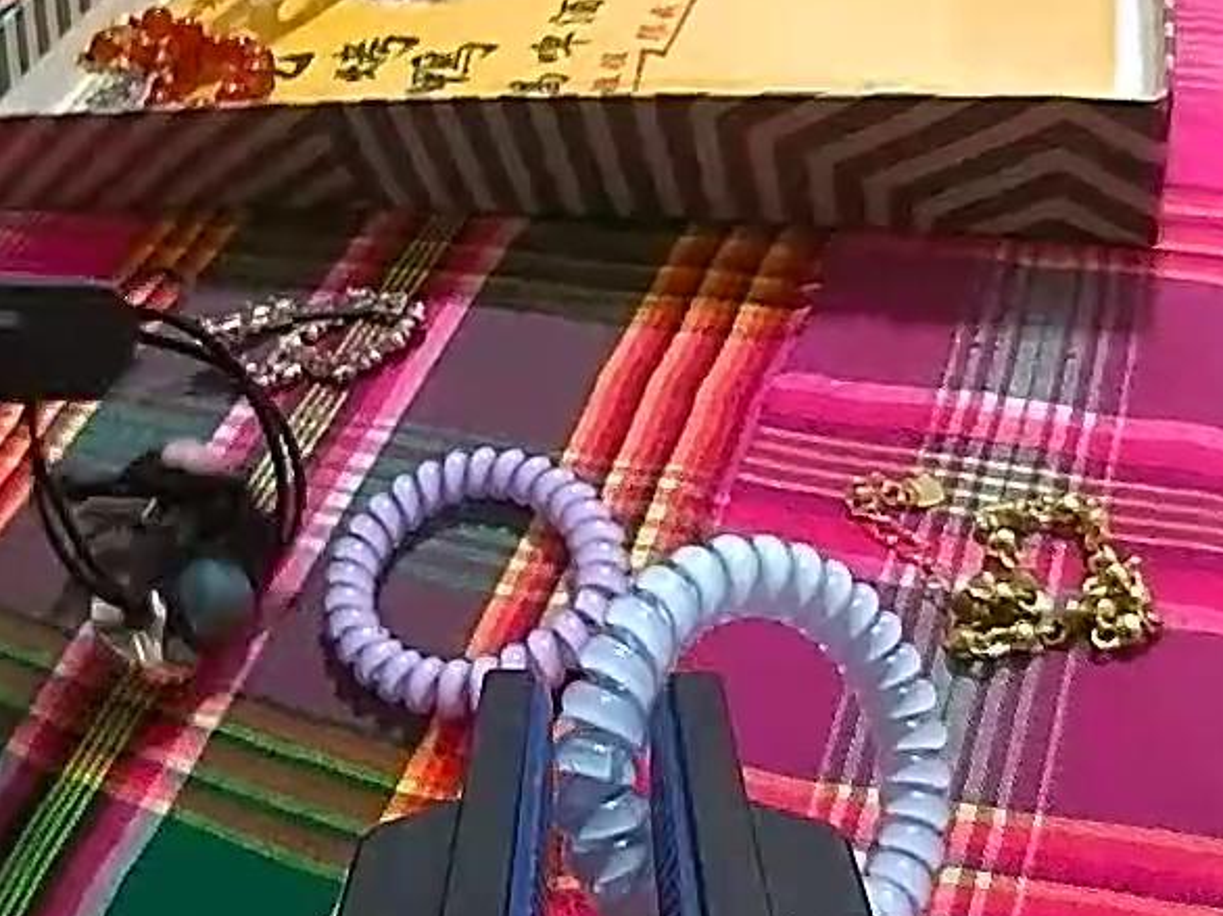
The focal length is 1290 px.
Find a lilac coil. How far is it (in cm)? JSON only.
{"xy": [393, 670], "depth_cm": 19.9}
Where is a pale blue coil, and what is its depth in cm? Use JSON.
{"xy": [741, 576], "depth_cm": 13.8}
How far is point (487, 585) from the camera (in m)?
0.217
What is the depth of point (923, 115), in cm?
23.0
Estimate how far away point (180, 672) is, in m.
0.213
